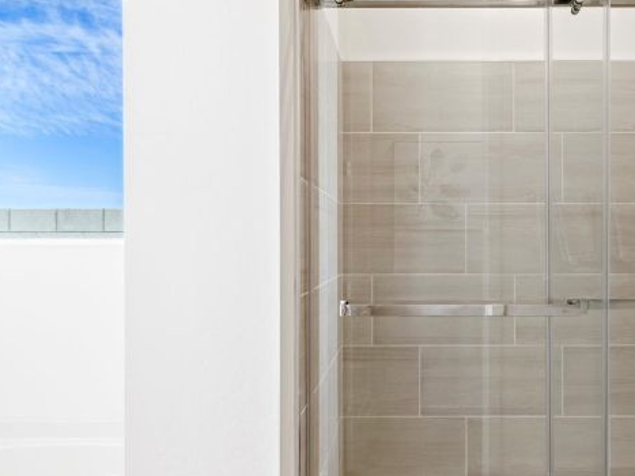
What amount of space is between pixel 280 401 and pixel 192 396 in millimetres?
167

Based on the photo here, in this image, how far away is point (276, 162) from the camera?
1.26 meters

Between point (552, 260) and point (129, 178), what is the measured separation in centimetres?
89

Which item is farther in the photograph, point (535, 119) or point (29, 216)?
point (29, 216)

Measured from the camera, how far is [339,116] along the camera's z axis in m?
1.49

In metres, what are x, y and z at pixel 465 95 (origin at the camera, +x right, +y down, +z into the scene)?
(0.33, -0.31, 1.44)

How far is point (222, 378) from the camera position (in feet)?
4.18

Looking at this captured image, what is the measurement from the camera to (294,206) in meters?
1.34

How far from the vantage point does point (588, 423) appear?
140 cm

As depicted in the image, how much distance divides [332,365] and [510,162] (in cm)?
60

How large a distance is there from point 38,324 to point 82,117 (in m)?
0.74

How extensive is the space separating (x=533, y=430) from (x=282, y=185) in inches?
30.4

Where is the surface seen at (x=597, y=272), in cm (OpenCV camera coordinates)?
(62, 8, 140)

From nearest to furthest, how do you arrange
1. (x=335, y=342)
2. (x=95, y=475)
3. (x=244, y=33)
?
(x=244, y=33) < (x=335, y=342) < (x=95, y=475)

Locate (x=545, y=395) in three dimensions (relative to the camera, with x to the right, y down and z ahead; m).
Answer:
(0.51, 0.35, 1.41)

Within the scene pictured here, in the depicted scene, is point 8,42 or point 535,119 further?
point 8,42

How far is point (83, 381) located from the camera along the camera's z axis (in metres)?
2.37

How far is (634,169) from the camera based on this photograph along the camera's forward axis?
138cm

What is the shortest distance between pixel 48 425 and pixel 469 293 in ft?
5.37

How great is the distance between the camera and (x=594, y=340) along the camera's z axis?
4.61 feet

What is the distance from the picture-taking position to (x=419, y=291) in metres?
1.46

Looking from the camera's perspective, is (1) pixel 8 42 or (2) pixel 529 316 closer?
(2) pixel 529 316

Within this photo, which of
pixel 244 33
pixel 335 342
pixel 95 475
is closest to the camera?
pixel 244 33
